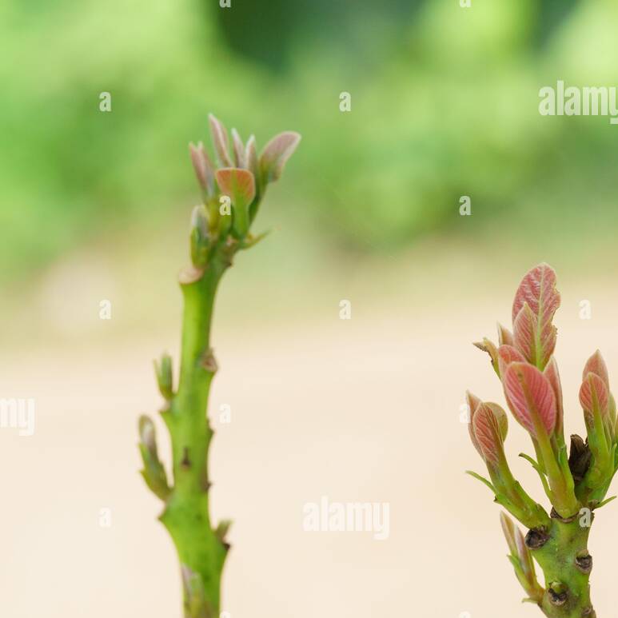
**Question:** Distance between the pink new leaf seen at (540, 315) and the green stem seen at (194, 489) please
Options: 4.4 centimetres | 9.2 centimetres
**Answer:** 9.2 centimetres

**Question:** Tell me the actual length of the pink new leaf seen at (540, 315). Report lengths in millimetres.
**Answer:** 17 millimetres

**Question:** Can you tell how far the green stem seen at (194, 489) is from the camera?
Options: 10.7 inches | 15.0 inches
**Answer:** 15.0 inches

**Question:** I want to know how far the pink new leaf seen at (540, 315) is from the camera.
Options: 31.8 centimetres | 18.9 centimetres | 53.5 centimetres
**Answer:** 31.8 centimetres

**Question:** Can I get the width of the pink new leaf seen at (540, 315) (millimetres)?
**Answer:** 7 millimetres

